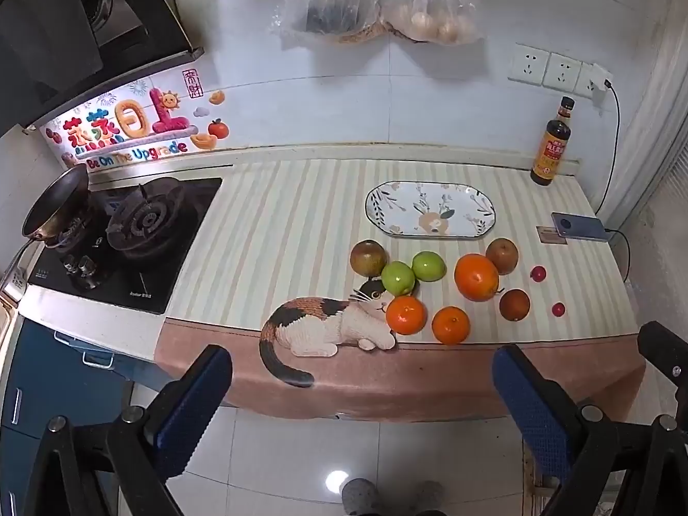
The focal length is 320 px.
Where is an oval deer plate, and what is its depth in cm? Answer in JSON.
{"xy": [400, 207], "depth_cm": 67.0}
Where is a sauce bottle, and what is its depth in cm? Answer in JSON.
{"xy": [557, 132], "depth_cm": 59.4}
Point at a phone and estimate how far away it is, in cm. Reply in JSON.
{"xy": [569, 225], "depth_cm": 62.8}
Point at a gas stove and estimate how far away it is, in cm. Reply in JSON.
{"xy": [122, 251], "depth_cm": 62.6}
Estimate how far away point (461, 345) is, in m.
0.492
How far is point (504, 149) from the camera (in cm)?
73.2
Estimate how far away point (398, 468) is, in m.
0.981
